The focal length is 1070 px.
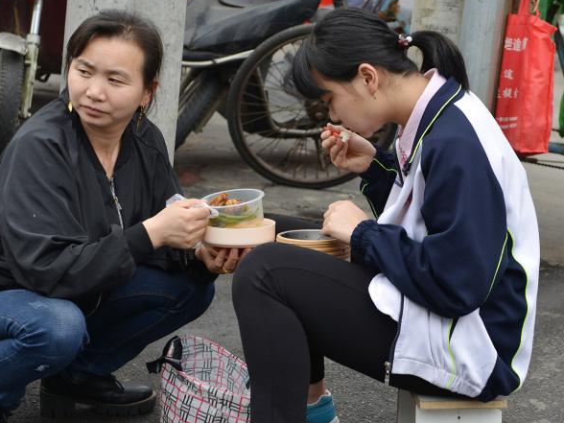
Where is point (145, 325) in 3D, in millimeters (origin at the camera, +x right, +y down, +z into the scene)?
(-407, 340, 3212)

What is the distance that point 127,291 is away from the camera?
3130mm

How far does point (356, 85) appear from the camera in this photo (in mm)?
2724

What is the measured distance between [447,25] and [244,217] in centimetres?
240

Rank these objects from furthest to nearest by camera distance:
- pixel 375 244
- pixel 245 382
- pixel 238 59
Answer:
1. pixel 238 59
2. pixel 245 382
3. pixel 375 244

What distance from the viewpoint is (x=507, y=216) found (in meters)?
2.65

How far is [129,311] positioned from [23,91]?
266cm

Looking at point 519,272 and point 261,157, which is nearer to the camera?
point 519,272

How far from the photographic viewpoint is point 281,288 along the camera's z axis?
2.70 metres

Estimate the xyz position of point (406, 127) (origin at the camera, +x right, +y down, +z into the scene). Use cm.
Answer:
(32, -22, 277)

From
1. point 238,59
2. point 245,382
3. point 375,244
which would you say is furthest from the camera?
point 238,59

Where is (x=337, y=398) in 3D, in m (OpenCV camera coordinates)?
(0.19, 0.64, 3.65)

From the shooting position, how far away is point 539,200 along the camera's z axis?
6652mm

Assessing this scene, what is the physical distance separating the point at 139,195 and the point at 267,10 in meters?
3.40

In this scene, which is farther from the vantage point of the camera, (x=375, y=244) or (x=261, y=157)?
(x=261, y=157)

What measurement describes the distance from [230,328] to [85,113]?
1.58 meters

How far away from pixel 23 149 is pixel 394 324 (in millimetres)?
1077

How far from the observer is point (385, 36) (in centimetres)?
272

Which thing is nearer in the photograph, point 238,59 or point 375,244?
point 375,244

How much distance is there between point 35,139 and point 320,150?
12.1 ft

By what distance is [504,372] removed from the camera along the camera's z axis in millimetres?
2693

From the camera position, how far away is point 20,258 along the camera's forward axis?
9.13ft

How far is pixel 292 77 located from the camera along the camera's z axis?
2.87m
